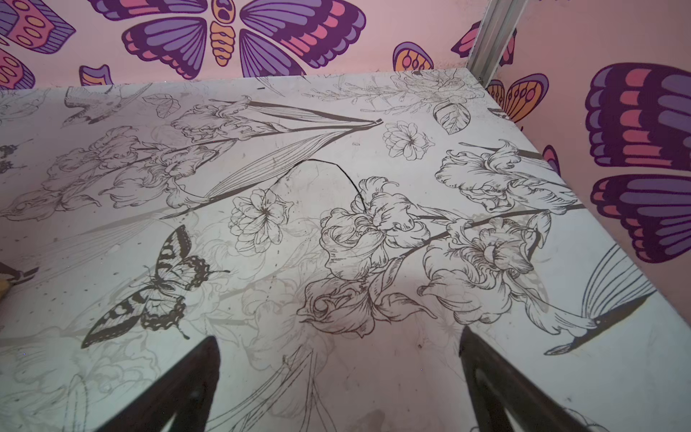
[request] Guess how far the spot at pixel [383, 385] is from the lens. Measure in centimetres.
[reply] Somewhere near 14.4 centimetres.
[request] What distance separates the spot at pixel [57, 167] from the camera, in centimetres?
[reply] Around 24.9 centimetres.
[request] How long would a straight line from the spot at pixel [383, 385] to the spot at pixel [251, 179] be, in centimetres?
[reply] Best guess: 19.4 centimetres.
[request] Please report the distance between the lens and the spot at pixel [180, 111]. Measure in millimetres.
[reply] Around 308 millimetres.
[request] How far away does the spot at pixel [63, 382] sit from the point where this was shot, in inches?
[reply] I'd estimate 5.7 inches.
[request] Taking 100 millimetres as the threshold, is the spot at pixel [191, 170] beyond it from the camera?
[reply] Yes.
